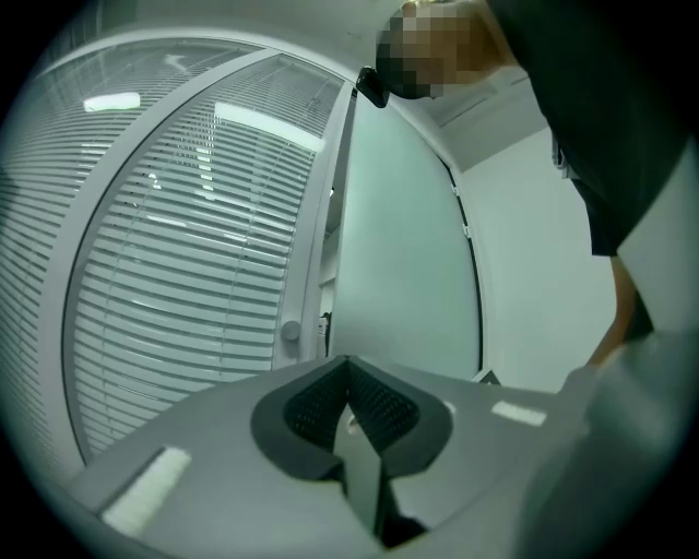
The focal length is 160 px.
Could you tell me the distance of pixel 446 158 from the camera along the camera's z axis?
857 mm
